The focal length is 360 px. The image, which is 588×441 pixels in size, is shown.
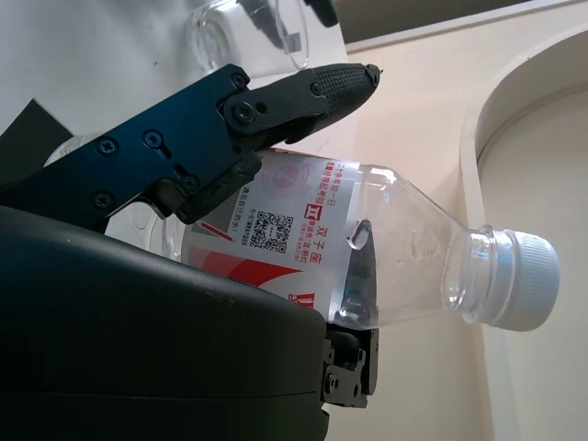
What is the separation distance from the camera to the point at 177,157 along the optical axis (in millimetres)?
80

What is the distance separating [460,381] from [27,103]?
62.5cm

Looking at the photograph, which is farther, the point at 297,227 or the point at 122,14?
the point at 122,14

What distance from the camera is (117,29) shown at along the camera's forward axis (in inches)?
9.19

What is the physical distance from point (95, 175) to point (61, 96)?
166mm

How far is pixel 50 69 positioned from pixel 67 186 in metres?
0.169

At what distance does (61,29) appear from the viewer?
19.8 centimetres

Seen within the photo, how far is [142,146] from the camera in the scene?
3.02 inches

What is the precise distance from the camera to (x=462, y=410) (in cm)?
54.3

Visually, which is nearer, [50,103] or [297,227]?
[297,227]

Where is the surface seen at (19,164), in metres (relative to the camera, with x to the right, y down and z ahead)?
(-0.140, -0.028, 0.178)

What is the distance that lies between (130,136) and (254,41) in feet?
0.922

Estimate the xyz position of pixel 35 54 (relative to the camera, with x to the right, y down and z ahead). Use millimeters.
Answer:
(-138, -86, 185)

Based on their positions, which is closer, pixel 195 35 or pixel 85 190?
pixel 85 190

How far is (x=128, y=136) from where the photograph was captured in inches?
2.97

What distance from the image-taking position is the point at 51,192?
0.068 metres

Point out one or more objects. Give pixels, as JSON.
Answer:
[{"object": "bottle", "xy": [386, 248]}]

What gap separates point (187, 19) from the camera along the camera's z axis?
0.979 ft
